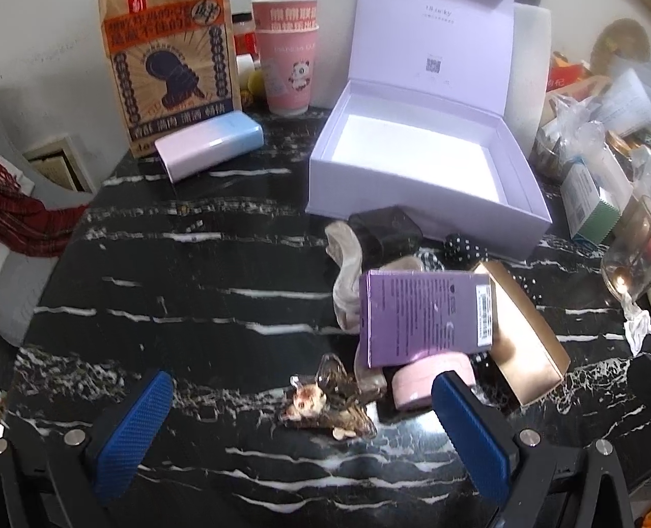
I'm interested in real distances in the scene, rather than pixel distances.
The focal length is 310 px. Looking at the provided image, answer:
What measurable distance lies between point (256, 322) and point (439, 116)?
0.365m

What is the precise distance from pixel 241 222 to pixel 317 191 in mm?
75

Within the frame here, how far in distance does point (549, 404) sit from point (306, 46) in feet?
1.515

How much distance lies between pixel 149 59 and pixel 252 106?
0.196 metres

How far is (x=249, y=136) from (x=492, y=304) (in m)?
0.295

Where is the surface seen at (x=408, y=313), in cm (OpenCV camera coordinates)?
(4.5, 2.6, 16.4)

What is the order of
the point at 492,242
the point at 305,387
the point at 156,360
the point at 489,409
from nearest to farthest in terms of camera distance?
the point at 489,409
the point at 305,387
the point at 156,360
the point at 492,242

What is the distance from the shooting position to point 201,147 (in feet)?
0.994

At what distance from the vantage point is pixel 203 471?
14.8 cm

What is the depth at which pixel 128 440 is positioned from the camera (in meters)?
0.065

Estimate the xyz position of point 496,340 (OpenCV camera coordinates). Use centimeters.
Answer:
(11.7, 5.0, 18.5)

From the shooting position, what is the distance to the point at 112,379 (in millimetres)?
176

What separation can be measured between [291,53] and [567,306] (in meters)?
0.424

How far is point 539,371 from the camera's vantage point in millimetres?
158

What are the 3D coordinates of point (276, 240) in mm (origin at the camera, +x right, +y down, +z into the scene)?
(-42, -21, 264)

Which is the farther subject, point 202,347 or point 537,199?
point 537,199

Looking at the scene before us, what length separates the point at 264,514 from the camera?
13.6 centimetres

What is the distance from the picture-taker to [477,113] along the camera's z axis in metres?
0.360

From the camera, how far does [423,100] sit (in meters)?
0.370

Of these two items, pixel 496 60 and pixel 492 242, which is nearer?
pixel 492 242

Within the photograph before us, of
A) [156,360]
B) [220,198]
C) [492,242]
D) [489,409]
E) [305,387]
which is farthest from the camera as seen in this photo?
[220,198]

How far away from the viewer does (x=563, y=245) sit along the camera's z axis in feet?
0.953

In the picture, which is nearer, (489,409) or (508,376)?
(489,409)
